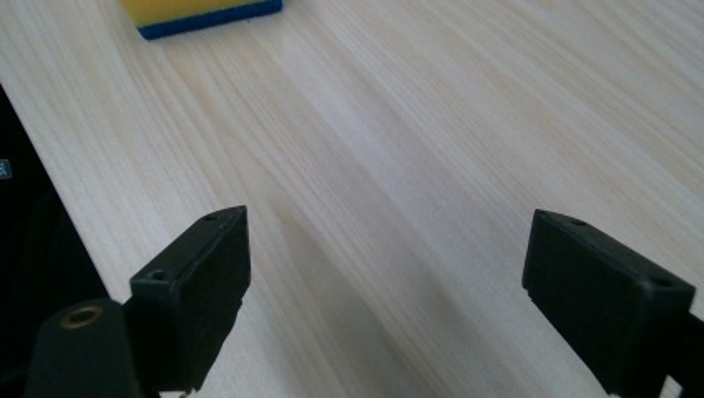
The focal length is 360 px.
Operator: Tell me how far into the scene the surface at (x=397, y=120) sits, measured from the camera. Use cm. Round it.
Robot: 16 cm
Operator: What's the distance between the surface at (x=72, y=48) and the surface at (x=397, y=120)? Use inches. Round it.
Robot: 6 in
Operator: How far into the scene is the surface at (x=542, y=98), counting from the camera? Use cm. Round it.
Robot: 16 cm
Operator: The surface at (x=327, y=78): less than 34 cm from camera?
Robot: yes
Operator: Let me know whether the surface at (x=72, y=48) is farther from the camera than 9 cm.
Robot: yes
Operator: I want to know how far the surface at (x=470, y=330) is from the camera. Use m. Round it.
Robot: 0.13 m
